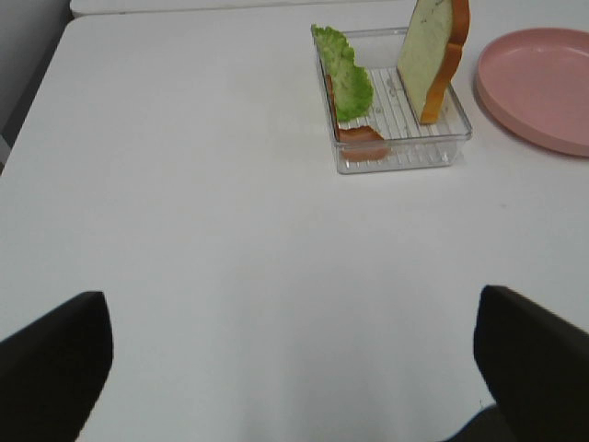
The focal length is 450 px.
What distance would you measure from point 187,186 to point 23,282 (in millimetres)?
164

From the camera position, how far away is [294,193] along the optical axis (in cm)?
45.2

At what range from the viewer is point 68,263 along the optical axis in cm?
40.6

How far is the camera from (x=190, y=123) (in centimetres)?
51.7

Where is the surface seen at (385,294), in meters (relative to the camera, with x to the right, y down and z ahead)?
(0.078, 0.079, 0.383)

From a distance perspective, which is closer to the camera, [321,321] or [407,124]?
[321,321]

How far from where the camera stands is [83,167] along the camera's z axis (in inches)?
18.83

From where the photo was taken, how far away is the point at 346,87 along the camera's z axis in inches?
21.02

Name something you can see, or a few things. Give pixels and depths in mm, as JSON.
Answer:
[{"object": "lettuce", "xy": [345, 74], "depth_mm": 537}]

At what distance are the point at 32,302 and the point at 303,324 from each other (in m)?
0.23

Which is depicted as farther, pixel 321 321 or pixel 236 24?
pixel 236 24

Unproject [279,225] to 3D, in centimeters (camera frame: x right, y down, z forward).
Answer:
(-1.3, 2.3, 42.9)

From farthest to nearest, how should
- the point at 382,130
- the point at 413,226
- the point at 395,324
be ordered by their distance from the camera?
the point at 382,130, the point at 413,226, the point at 395,324

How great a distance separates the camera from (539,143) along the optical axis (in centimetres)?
47.7

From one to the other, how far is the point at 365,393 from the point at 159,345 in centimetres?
16.2

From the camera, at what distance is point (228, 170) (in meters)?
0.47

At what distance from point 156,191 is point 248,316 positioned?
0.549ft

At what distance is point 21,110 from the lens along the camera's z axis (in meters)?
0.63
